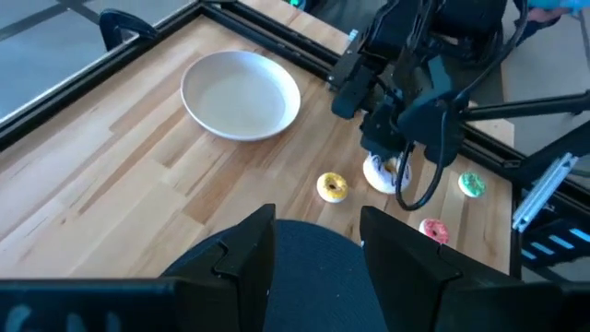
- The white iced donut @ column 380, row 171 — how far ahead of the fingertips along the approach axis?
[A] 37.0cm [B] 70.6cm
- A
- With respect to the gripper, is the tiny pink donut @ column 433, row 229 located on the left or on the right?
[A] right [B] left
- A
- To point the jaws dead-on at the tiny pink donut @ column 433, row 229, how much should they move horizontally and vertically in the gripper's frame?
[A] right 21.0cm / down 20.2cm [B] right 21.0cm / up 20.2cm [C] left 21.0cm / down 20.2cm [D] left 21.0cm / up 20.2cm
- A
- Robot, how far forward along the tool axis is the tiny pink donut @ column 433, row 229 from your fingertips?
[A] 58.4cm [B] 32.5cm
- B
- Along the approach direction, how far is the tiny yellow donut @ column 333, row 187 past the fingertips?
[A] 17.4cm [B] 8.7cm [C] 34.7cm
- C
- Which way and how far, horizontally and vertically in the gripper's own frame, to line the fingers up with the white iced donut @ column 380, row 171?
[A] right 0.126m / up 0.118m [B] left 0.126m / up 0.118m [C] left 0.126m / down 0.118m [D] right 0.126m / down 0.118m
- D
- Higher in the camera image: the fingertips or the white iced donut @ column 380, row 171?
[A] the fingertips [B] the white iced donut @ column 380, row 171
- B
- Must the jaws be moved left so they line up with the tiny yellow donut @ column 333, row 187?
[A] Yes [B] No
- B
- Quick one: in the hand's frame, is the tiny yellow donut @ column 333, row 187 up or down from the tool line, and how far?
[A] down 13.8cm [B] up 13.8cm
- A
